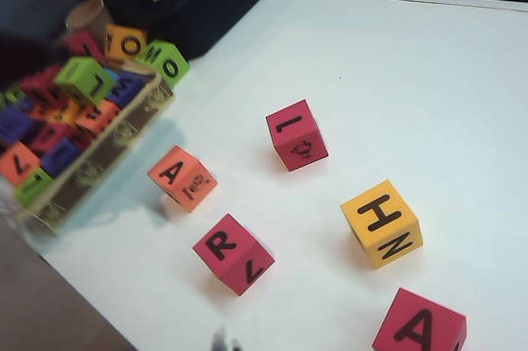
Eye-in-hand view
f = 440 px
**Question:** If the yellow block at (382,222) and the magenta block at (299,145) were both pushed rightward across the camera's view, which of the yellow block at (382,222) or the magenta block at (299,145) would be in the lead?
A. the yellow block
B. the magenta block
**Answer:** A

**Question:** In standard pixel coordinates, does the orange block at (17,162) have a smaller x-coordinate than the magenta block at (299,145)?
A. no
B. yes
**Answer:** B

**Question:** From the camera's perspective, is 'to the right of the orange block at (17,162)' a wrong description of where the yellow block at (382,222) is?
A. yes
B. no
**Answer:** B

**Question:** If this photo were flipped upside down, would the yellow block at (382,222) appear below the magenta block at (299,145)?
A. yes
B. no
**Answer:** B

